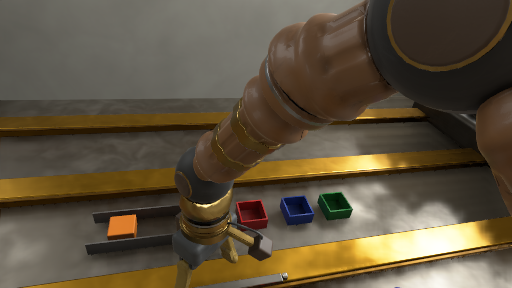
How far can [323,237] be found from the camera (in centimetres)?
68.3

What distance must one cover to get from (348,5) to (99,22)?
66.21 inches

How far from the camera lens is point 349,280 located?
23.72 inches

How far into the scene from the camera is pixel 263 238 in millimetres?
399

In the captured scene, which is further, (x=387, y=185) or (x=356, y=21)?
(x=387, y=185)

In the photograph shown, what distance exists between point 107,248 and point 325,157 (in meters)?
0.629

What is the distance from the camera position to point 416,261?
0.621m

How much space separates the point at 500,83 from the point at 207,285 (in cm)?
51.6

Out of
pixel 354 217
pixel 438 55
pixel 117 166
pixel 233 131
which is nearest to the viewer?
pixel 438 55

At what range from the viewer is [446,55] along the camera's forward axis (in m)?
0.116

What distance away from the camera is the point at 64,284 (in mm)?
507

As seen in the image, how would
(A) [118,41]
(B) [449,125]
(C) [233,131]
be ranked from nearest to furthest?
1. (C) [233,131]
2. (B) [449,125]
3. (A) [118,41]

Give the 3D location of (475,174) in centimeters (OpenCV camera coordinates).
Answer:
(68.1, 9.5, 95.1)

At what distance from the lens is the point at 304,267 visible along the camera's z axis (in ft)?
1.914

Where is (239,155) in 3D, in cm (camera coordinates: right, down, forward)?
(-1.5, 1.0, 27.5)

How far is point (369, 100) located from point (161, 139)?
0.821m

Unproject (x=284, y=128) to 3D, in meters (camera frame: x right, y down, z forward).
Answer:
(0.021, -0.012, 0.230)

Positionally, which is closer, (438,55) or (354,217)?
(438,55)

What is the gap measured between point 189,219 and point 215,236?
0.040 m

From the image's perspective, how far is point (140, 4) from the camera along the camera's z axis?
6.200ft

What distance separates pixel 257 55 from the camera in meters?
2.261

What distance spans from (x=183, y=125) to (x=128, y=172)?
0.832ft

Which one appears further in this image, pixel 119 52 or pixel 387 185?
pixel 119 52
